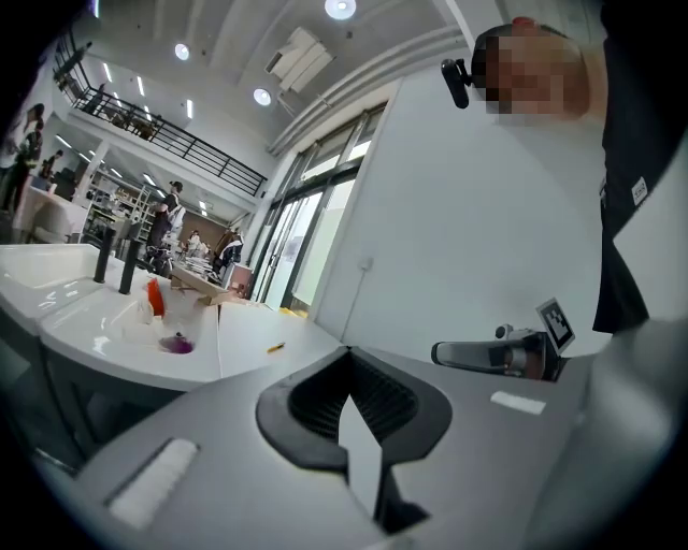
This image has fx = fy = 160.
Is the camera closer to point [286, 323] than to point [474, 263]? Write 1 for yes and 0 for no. 0
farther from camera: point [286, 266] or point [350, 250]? point [286, 266]
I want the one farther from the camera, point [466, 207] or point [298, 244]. point [298, 244]
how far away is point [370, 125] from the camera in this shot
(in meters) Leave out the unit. 2.434
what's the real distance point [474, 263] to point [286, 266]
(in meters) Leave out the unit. 2.324
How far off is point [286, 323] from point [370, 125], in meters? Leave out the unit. 3.499
